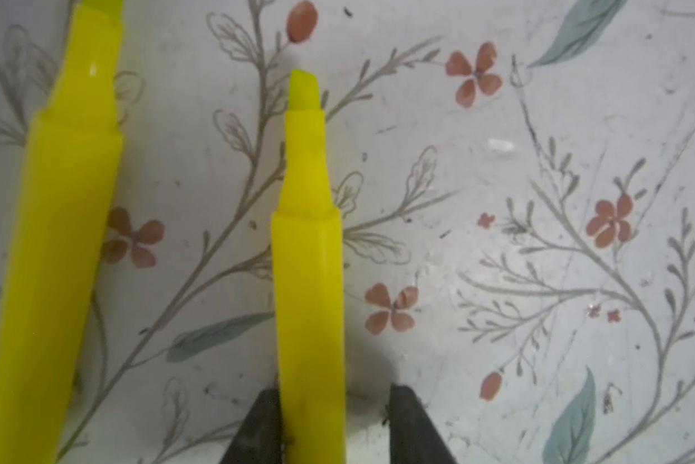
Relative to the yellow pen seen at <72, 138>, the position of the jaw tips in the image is lower.
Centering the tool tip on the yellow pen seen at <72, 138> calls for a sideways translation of 0.05 m left.
